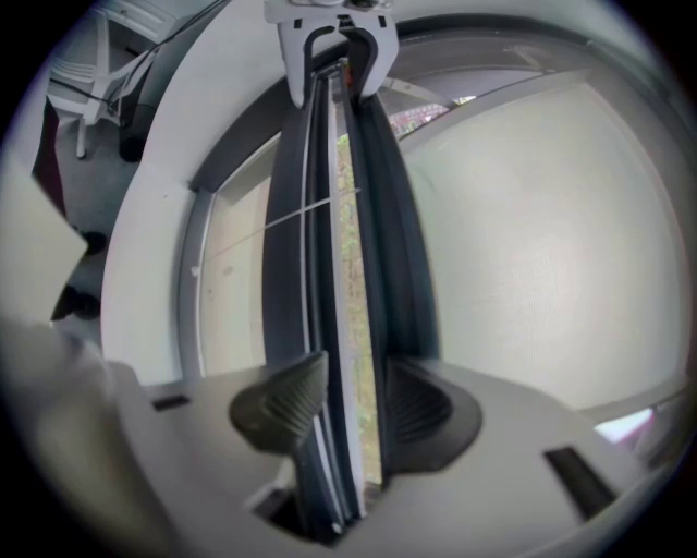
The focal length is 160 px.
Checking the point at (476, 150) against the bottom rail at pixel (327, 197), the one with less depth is the bottom rail at pixel (327, 197).
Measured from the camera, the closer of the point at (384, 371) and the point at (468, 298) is the point at (384, 371).
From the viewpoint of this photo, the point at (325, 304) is 5.7 inches away.
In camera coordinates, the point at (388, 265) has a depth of 4.7 inches.
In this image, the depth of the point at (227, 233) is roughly 25.2 inches.
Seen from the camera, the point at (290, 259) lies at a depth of 5.9 inches.
